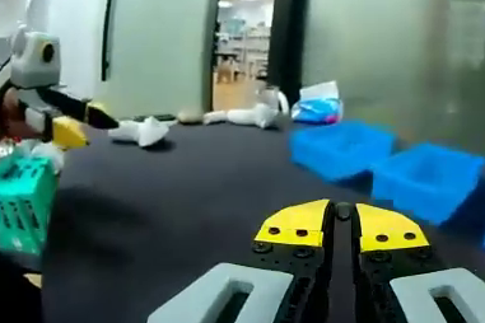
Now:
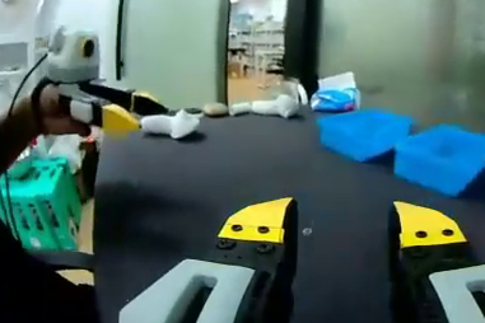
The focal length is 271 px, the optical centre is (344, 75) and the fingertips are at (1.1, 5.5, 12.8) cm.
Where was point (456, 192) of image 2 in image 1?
[440, 221]
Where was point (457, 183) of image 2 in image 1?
[442, 211]
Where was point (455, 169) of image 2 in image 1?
[440, 195]
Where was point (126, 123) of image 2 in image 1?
[73, 137]
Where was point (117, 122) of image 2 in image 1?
[65, 135]
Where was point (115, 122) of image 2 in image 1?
[63, 135]
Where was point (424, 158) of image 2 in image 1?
[405, 181]
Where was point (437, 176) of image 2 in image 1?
[419, 202]
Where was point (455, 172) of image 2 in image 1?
[439, 198]
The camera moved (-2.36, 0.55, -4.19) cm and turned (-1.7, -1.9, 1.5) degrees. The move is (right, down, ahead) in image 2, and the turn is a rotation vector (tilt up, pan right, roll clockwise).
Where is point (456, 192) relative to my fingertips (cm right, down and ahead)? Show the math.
In image 1: (440, 221)
Lens distortion: too large to triangulate
Depth ~ 32.7 cm
Right of the camera ~ 15.5 cm
Down from the camera ~ 16.2 cm
Offset = (right, down, depth) - fingertips = (15.5, 16.2, 32.7) - (1.1, 5.5, 12.8) = (14.4, 10.7, 19.9) cm
Is that point where the fingertips would close? no
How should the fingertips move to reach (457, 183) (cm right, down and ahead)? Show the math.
In image 1: (442, 211)
Lens distortion: too large to triangulate
Depth ~ 32.6 cm
Right of the camera ~ 15.4 cm
Down from the camera ~ 14.8 cm
Offset = (right, down, depth) - fingertips = (15.4, 14.8, 32.6) - (1.1, 5.5, 12.8) = (14.3, 9.3, 19.8) cm
Is that point where the fingertips would close? no
